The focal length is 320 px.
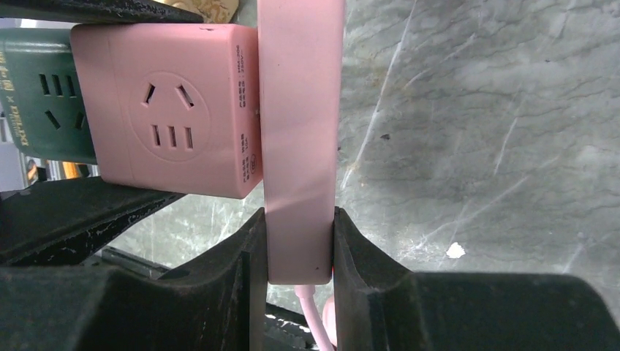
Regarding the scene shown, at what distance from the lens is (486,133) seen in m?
0.17

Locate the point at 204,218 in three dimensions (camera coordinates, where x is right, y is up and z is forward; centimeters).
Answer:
(-10.7, -4.2, 30.4)

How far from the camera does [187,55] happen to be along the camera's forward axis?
9.8 centimetres

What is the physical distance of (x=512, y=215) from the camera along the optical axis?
16.8cm

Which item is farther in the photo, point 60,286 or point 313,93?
point 313,93

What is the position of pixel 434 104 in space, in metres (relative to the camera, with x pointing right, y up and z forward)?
(0.069, 0.040, 0.184)

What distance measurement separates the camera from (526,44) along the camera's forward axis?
0.520ft

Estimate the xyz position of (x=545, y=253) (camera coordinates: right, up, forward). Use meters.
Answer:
(0.119, -0.041, 0.162)

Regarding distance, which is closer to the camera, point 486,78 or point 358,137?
point 486,78

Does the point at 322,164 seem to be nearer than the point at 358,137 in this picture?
Yes

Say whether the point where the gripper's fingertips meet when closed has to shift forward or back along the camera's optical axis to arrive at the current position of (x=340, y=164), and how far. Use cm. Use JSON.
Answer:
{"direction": "forward", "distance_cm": 7.1}

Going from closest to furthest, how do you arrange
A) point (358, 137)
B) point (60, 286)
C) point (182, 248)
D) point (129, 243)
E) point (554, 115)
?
point (60, 286) < point (554, 115) < point (358, 137) < point (182, 248) < point (129, 243)

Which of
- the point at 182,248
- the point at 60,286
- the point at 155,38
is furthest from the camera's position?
the point at 182,248

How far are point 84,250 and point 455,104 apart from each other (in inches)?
7.25

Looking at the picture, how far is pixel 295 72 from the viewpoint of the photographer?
10.6 centimetres

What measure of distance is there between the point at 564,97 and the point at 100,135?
0.670 ft

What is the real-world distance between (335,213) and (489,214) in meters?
0.10

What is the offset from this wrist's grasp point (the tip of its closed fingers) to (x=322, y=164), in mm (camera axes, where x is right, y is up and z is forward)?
(8, 22, -32)

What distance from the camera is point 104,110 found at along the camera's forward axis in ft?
0.36

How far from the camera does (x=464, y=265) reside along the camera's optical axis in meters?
0.18

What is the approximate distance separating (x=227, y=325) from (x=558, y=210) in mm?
169

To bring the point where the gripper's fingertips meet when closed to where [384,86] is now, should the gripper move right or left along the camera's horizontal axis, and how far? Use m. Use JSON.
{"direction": "right", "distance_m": 0.049}

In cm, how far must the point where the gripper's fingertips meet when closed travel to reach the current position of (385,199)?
7.6

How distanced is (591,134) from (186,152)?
0.18 metres

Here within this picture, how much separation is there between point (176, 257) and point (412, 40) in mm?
302

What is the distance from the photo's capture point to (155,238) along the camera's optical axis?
351 mm

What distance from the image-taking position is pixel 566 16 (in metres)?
0.15
